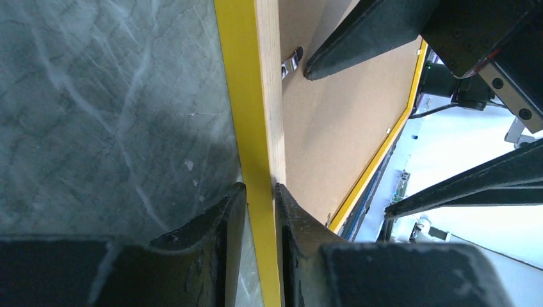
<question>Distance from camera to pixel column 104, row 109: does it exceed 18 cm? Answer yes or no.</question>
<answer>No</answer>
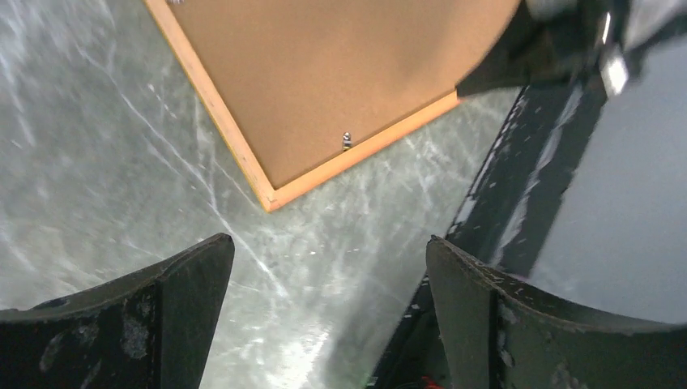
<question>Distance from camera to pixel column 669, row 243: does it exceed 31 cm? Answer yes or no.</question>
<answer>Yes</answer>
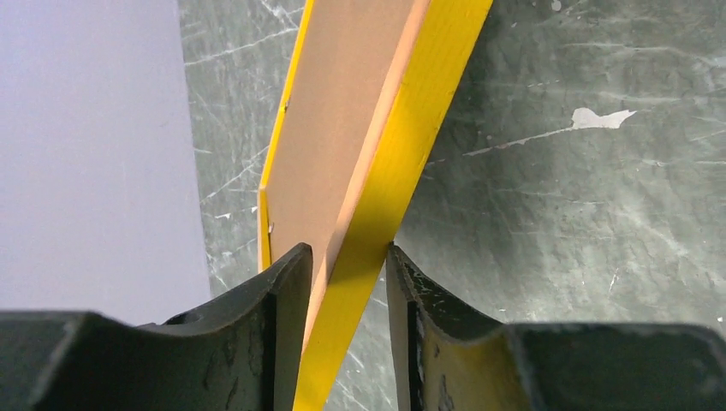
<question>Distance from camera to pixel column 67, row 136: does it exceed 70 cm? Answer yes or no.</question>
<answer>No</answer>
